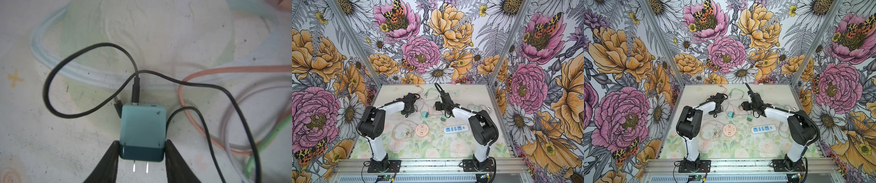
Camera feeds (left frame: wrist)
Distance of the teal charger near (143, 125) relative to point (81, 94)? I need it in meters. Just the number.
0.087
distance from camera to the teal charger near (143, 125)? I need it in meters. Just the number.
0.088
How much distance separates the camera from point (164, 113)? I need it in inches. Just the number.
3.5
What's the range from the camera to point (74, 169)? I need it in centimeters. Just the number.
12.9
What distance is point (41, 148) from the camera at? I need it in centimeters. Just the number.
13.4
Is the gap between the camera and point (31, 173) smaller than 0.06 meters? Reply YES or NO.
NO
